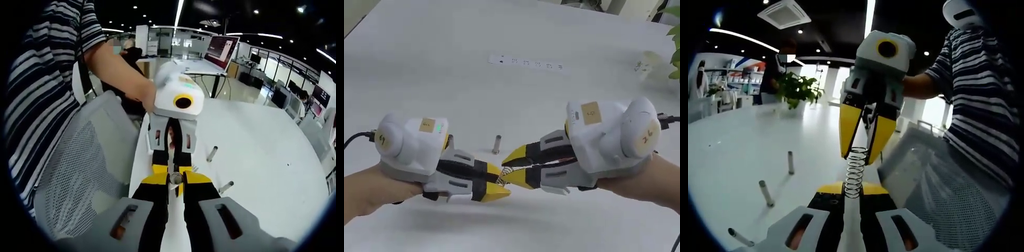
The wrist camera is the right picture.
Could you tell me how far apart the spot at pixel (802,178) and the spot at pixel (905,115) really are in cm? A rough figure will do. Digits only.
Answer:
472
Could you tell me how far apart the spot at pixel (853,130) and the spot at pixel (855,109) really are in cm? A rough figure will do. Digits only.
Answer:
2
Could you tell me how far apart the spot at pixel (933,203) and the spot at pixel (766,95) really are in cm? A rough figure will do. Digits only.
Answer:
157
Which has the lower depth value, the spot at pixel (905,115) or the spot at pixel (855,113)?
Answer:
spot at pixel (855,113)
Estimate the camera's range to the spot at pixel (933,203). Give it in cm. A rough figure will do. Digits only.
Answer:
14
